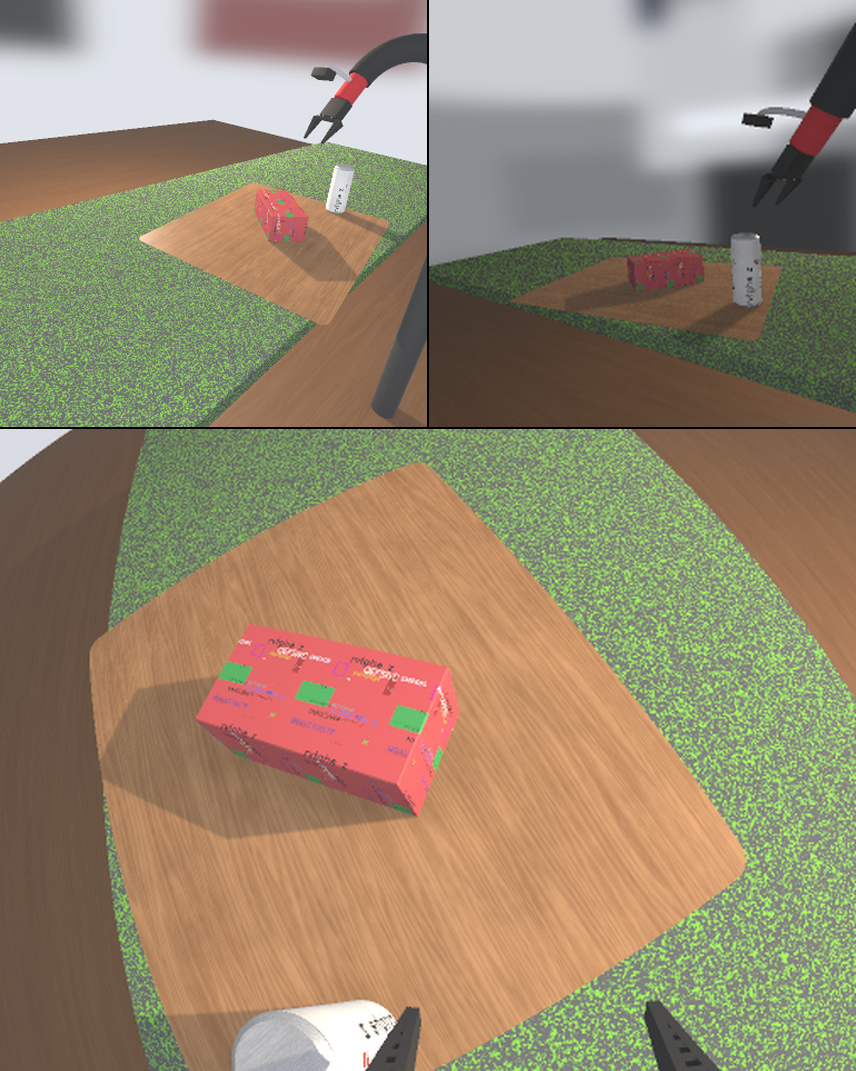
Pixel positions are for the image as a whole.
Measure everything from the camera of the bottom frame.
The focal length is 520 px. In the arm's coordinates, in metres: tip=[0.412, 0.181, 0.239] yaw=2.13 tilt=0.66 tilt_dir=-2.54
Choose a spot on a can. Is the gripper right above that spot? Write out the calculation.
Can: at (307, 1055)
Spot straight below the gripper: (527, 991)
Offset right in the image ≈ -0.096 m
Offset up in the image ≈ -0.026 m
Image right, in the arm's axes = (cos(yaw), sin(yaw)) = (cos(2.13), sin(2.13)) = (-0.531, 0.848)
Image up, in the arm's axes = (-sin(yaw), cos(yaw)) = (-0.848, -0.531)
Move = offset right · image right + offset up · image up = -0.096 · (-0.531, 0.848) + (-0.026) · (-0.848, -0.531) = (0.073, -0.068) m
Target = tip + move = (0.412, 0.181) + (0.073, -0.068) = (0.485, 0.113) m
Length of the move = √(0.073² + (-0.068)²) = 0.100 m
Lined up (within 0.02 m)? 0.100 ≥ 0.02, so no
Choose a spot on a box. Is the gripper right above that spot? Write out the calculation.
Box: at (334, 714)
Spot straight below the gripper: (527, 991)
Offset right in the image ≈ -0.121 m
Offset up in the image ≈ 0.172 m
Image right, in the arm's axes = (cos(yaw), sin(yaw)) = (cos(2.13), sin(2.13)) = (-0.531, 0.848)
Image up, in the arm's axes = (-sin(yaw), cos(yaw)) = (-0.848, -0.531)
Move = offset right · image right + offset up · image up = -0.121 · (-0.531, 0.848) + 0.172 · (-0.848, -0.531) = (-0.082, -0.194) m
Target = tip + move = (0.412, 0.181) + (-0.082, -0.194) = (0.330, -0.013) m
Length of the move = √((-0.082)² + (-0.194)²) = 0.211 m
Lined up (within 0.02 m)? 0.211 ≥ 0.02, so no
